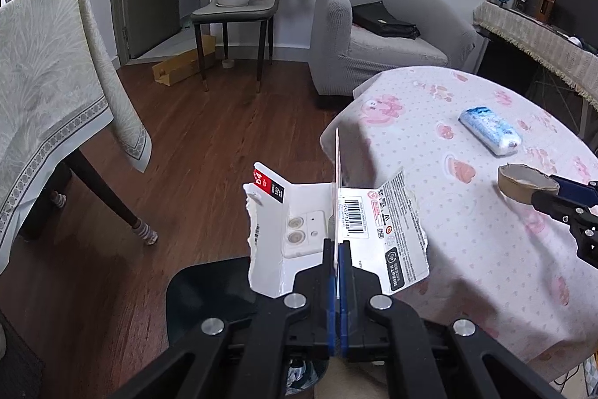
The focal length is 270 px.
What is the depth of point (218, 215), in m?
0.768
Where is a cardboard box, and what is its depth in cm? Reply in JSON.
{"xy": [176, 69], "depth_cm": 127.5}
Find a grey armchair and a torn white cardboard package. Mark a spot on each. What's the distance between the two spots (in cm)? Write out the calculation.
Grey armchair: pixel (347, 53), depth: about 99.9 cm
Torn white cardboard package: pixel (290, 216), depth: about 15.6 cm
Gap across the image: about 52.9 cm
Depth gap = 99.9 - 15.6 = 84.3 cm
Total distance = sqrt(gap across the image^2 + depth gap^2) = sqrt(52.9^2 + 84.3^2) = 99.5 cm
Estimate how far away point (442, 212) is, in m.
0.193
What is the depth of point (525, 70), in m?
1.336
